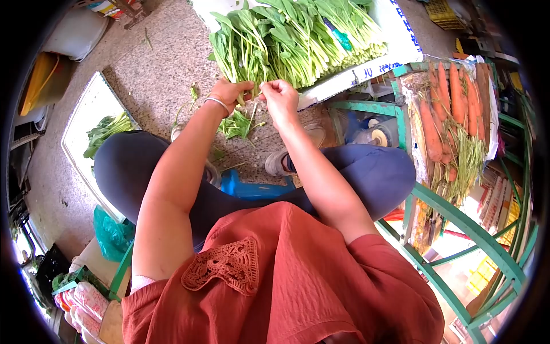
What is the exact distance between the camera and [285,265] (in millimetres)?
159

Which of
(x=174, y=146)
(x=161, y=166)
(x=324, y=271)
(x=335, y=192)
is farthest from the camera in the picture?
(x=335, y=192)

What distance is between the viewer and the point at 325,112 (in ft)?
2.142

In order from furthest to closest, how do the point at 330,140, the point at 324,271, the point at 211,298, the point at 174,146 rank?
the point at 330,140 → the point at 174,146 → the point at 324,271 → the point at 211,298

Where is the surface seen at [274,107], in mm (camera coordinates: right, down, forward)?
(-3, -138, 319)

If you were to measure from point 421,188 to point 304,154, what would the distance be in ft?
1.016

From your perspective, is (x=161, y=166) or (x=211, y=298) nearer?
(x=211, y=298)

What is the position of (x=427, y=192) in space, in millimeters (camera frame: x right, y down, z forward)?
(354, 30, 300)

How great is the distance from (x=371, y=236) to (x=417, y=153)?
0.943 ft

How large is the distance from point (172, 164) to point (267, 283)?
0.197m

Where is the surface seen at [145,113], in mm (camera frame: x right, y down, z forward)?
(-488, -249, 489)

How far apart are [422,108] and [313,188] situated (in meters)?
0.316

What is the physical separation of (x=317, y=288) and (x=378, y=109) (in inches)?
16.34

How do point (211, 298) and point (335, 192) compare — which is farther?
point (335, 192)

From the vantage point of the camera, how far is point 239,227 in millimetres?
249

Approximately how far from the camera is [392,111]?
320mm

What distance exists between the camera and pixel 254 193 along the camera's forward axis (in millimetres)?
514

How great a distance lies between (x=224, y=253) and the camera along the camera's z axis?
0.634 feet

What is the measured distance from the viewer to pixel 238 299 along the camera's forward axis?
13.3 cm

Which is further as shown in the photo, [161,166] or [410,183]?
[410,183]

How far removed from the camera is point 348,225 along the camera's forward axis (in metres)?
0.265

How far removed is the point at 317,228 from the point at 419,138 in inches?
12.79

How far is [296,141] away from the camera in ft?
1.031
